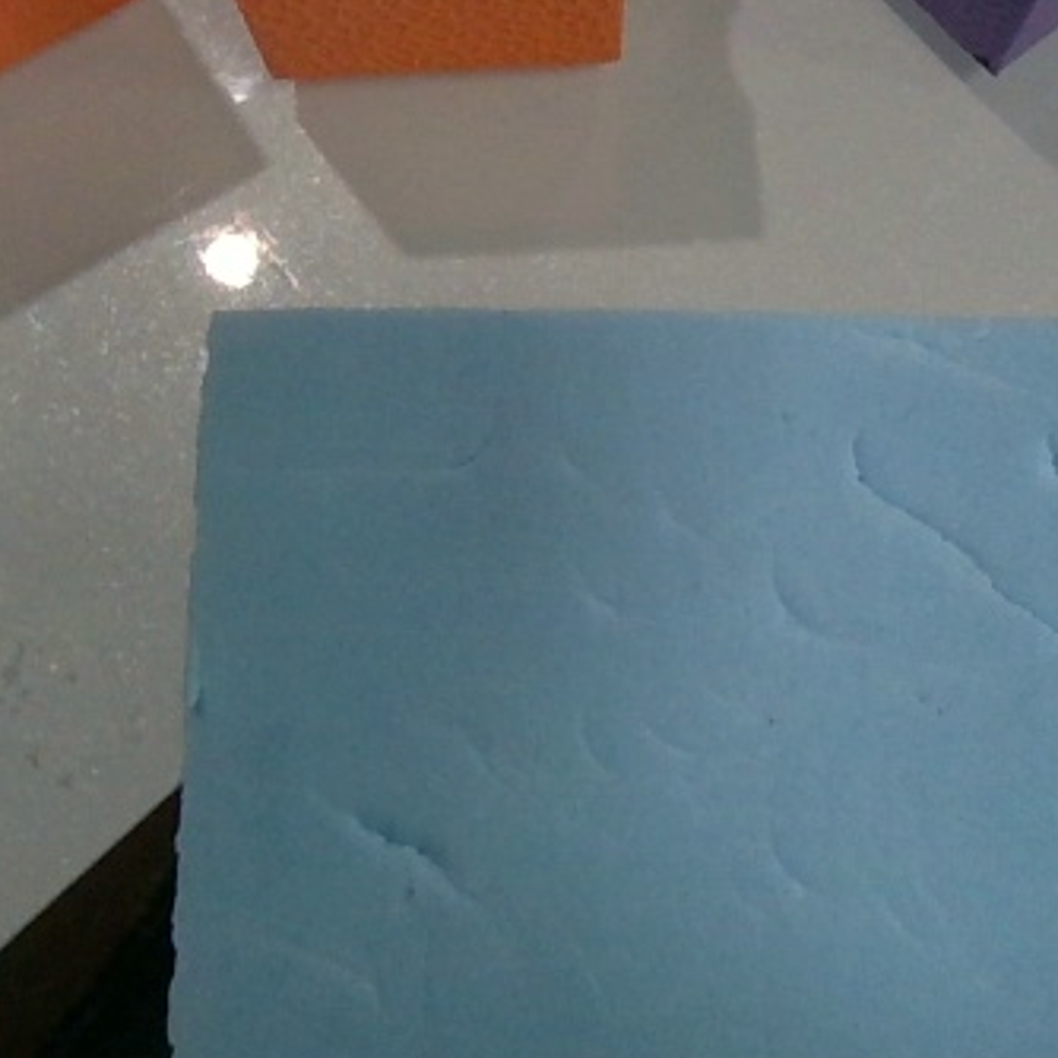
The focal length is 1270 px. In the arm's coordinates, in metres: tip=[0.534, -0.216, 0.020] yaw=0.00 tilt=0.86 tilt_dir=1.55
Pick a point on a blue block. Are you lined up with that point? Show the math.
Blue block: pixel (720, 771)
Spot straight below the gripper: (715, 725)
Error right in the image ≈ -0.004 m
Error up in the image ≈ -0.006 m
Image right, in the arm's axes = (cos(yaw), sin(yaw)) = (cos(0.00), sin(0.00)) = (1.000, 0.000)
Image up, in the arm's axes = (-sin(yaw), cos(yaw)) = (0.000, 1.000)
Move = error right × image right + error up × image up = -0.004 × (1.000, 0.000) + (-0.006) × (0.000, 1.000) = (-0.004, -0.006) m
New position = tip + move = (0.534, -0.216) + (-0.004, -0.006) = (0.530, -0.222) m
Distance to move = √((-0.004)² + (-0.006)²) = 0.007 m
Lined up (within 0.02 m)? 0.007 < 0.02, so yes
